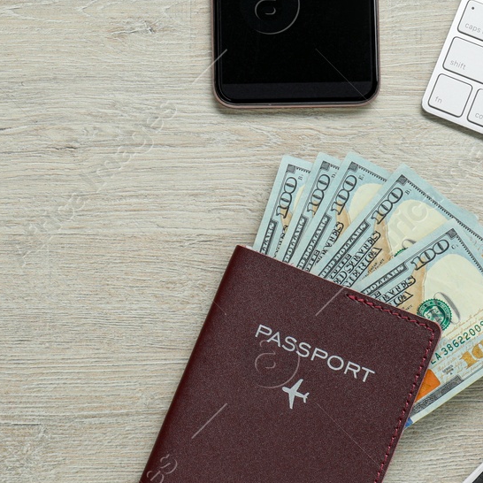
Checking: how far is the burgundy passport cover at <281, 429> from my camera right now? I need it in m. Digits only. 0.512
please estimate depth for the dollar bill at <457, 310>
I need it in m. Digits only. 0.517
